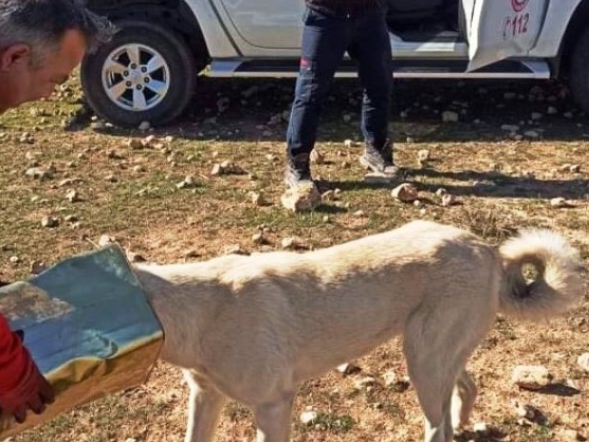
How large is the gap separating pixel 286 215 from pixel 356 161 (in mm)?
1184

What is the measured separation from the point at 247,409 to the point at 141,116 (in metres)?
4.27

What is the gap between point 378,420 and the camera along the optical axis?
4256mm

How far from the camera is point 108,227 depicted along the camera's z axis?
607cm

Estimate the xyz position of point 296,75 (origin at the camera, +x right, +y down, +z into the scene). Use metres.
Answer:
(0.01, -1.22, 8.02)

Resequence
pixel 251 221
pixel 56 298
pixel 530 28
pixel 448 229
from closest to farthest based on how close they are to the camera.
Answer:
1. pixel 56 298
2. pixel 448 229
3. pixel 251 221
4. pixel 530 28

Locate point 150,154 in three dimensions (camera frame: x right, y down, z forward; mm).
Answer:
(-1131, -521, 7403)

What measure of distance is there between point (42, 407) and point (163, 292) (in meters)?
0.75

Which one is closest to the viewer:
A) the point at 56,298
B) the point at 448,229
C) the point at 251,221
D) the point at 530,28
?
the point at 56,298

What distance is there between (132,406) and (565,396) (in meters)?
1.98

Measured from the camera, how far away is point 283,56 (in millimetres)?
8081

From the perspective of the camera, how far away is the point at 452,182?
6.88 meters

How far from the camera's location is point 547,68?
7891 mm

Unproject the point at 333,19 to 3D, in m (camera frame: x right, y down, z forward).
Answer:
(0.25, -1.31, 6.25)

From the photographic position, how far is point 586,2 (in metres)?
7.97

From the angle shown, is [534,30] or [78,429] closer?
[78,429]

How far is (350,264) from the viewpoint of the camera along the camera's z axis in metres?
3.70

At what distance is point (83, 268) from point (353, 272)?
123 cm

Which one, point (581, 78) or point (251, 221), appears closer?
point (251, 221)

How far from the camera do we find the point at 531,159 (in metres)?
7.39

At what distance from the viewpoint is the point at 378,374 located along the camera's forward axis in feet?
15.0

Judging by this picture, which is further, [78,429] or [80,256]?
[78,429]

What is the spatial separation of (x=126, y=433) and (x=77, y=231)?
217 cm
